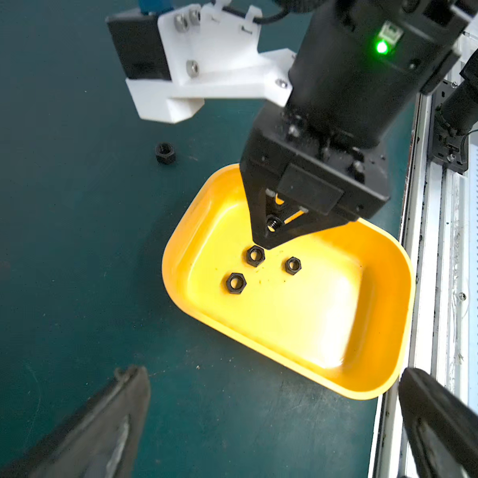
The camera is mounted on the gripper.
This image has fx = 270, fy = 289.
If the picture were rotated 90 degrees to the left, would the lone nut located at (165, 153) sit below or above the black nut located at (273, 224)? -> below
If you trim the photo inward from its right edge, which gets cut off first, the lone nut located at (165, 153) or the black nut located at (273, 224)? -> the black nut
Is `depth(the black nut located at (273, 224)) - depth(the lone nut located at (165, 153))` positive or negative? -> negative
